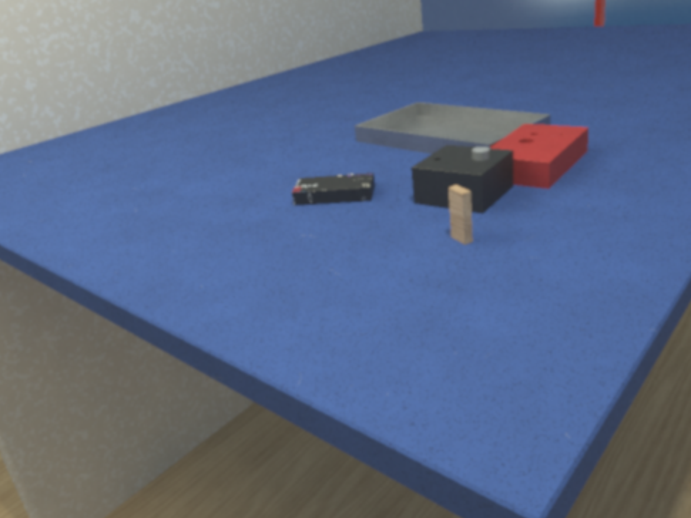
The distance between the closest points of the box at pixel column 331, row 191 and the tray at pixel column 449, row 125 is 13.2 cm.
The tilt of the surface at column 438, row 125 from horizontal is 0°.
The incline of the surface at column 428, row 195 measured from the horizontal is 90°.
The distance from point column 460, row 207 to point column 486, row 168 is 9.2 cm.
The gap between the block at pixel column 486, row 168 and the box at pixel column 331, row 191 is 5.2 cm.
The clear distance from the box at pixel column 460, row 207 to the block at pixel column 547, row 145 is 14.4 cm.
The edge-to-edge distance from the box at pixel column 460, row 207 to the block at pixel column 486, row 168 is 5.5 cm.
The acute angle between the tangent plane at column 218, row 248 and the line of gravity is 90°.
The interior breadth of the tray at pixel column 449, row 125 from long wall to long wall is 14.4 cm.
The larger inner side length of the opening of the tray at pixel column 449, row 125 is 23.4 cm.
